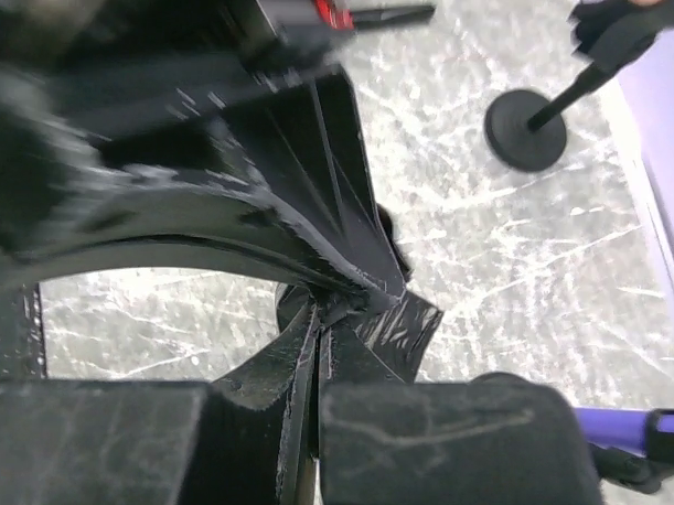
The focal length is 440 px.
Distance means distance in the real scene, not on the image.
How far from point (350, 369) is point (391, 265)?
6.9 centimetres

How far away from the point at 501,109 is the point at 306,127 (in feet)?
1.62

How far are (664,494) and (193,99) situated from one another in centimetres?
66.3

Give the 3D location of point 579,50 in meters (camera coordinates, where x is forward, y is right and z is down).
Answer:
(0.371, 0.210, -0.175)

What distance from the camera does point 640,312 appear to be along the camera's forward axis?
0.54 metres

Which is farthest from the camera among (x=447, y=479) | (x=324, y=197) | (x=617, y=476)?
(x=617, y=476)

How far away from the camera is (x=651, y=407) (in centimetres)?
51.4

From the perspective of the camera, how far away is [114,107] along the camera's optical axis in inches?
2.26

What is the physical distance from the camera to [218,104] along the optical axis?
0.08m

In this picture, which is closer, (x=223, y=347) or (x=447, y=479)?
(x=447, y=479)

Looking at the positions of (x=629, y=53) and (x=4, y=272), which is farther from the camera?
(x=629, y=53)

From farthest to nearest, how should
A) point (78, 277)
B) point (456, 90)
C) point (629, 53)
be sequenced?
point (456, 90) → point (78, 277) → point (629, 53)

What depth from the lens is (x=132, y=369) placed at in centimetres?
42.3

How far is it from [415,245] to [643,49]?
27.7cm

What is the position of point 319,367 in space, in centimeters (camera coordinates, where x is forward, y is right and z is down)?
(8.8, -0.4, 2.3)

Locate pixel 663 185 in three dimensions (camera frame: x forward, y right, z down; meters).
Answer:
(0.579, 0.443, -0.091)

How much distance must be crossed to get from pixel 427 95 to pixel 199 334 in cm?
38.9

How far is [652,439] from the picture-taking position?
30.8 centimetres

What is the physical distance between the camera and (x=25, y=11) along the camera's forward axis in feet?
0.17

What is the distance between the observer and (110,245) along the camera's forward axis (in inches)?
3.19

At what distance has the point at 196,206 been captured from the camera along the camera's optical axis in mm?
76

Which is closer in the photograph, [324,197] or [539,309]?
[324,197]

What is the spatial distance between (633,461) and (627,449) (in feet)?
0.07
